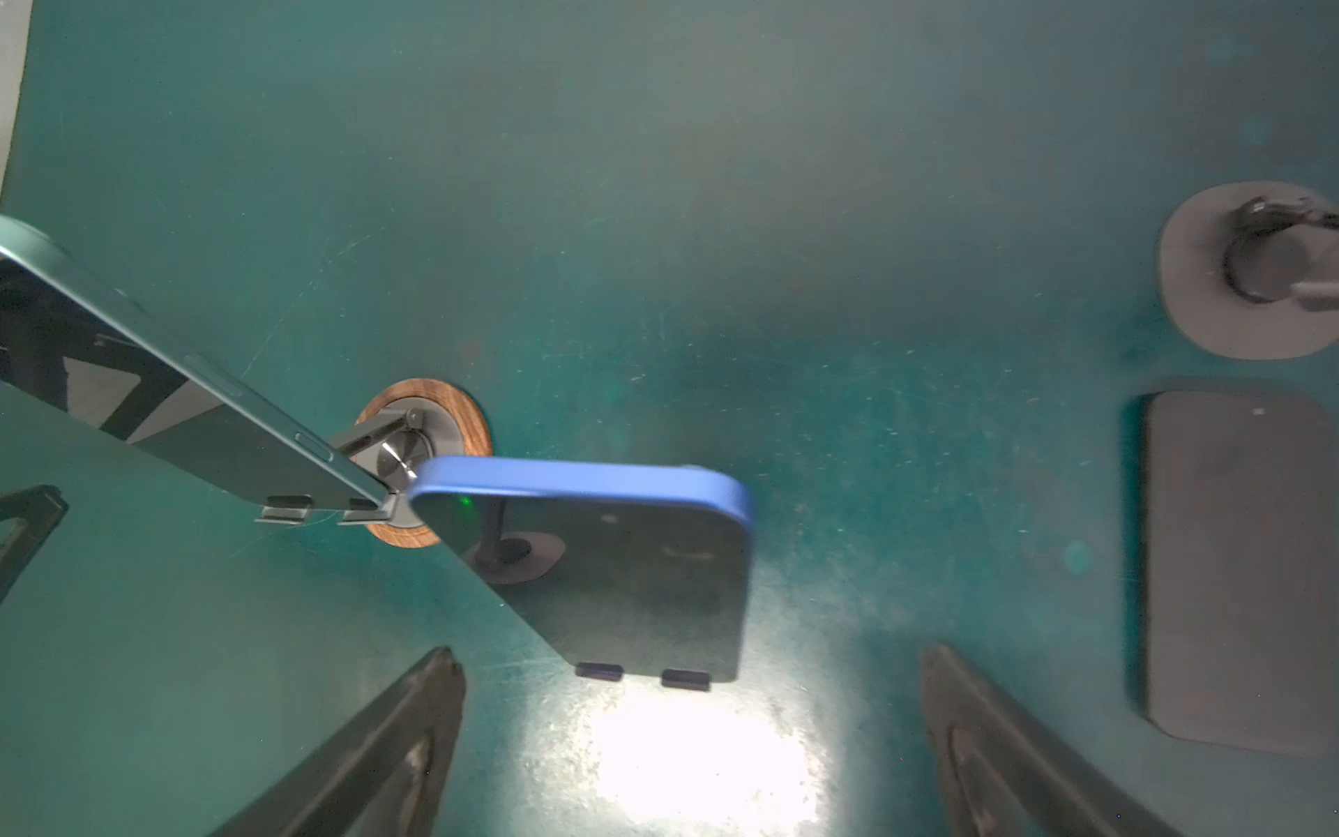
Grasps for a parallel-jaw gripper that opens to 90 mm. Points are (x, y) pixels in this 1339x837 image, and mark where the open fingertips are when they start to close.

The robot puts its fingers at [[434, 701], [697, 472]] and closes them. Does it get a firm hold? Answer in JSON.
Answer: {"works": false, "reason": "finger_hits_object"}

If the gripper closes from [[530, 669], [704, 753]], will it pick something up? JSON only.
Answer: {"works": false, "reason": "misses"}

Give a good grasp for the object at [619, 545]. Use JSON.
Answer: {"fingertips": [[535, 408], [593, 790]]}

